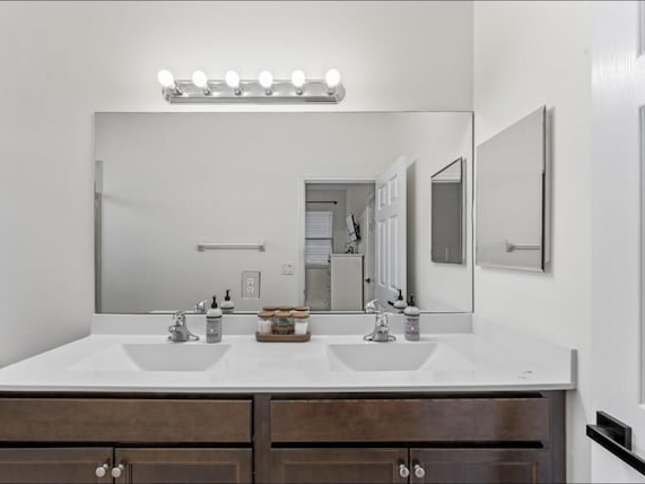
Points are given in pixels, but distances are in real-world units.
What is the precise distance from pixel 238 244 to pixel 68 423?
87cm

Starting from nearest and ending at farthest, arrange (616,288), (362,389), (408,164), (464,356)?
1. (616,288)
2. (362,389)
3. (464,356)
4. (408,164)

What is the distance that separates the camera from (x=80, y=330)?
1701 mm

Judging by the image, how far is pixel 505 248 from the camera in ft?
4.68

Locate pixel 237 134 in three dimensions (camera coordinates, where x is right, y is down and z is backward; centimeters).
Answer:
(-37, -47, -175)

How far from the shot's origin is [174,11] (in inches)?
68.4

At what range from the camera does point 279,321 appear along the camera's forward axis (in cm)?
165

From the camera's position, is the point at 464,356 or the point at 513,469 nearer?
the point at 513,469

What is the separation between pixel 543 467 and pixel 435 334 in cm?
66

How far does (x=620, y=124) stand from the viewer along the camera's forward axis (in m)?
0.67

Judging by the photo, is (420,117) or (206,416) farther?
(420,117)

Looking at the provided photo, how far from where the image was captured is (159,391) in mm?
1099

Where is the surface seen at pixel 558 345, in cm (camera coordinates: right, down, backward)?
(66, 29, -116)

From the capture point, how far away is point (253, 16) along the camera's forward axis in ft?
5.76

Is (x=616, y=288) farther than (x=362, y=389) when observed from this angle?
No

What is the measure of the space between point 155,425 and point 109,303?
0.79 meters

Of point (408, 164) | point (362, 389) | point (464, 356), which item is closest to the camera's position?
point (362, 389)

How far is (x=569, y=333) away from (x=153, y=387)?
3.74 ft

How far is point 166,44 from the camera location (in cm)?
174

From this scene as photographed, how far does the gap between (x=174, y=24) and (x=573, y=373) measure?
1946mm

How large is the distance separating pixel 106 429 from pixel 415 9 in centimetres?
194

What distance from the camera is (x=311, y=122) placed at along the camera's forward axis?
176 cm

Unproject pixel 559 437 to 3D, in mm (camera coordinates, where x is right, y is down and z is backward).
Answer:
(654, 537, -1140)
